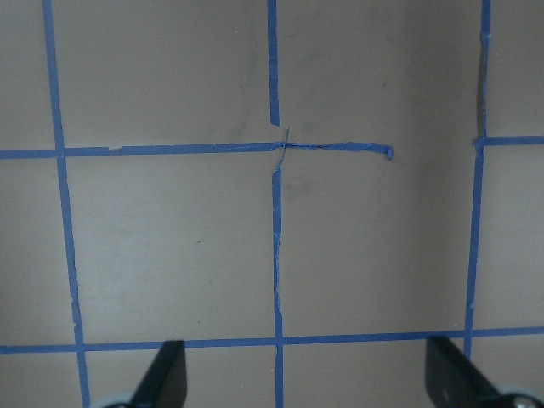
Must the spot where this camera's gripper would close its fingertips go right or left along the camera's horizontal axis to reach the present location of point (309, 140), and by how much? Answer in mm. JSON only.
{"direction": "right", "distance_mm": 30}

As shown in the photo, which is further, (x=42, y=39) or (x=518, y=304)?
(x=518, y=304)

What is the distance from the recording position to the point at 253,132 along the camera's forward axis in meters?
0.45

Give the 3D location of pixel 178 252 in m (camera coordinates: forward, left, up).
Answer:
(0.471, 0.114, -0.057)

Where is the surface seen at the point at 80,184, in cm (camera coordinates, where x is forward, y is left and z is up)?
(45.5, 22.3, 2.4)

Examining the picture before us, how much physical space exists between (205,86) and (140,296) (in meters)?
0.26

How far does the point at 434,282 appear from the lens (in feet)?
1.59

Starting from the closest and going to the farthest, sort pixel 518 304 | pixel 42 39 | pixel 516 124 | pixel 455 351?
pixel 455 351 < pixel 42 39 < pixel 516 124 < pixel 518 304

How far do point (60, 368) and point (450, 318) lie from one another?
1.612ft

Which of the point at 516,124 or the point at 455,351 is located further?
the point at 516,124

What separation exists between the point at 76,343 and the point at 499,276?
0.53m

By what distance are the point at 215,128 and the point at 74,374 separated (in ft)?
1.16

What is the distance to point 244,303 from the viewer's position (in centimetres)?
48.3

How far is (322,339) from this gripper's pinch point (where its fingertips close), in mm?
354

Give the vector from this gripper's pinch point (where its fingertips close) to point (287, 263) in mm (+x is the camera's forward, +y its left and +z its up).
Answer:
(316, -5, -13)

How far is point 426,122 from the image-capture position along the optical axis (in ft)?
1.49

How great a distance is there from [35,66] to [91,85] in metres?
0.06

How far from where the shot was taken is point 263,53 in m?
0.44

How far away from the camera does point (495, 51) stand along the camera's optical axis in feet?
1.46

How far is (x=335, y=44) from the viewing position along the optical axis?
1.438ft

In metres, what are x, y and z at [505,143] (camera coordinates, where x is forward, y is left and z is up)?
(0.460, -0.272, 0.073)

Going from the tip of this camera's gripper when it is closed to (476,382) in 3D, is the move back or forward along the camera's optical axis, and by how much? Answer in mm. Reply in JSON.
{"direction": "back", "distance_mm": 49}

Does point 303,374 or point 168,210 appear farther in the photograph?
point 303,374

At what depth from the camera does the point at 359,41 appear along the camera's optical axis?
438mm

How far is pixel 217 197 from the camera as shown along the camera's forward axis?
0.46 m

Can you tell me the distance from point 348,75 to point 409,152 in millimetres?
113

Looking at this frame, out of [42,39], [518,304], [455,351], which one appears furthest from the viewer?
[518,304]
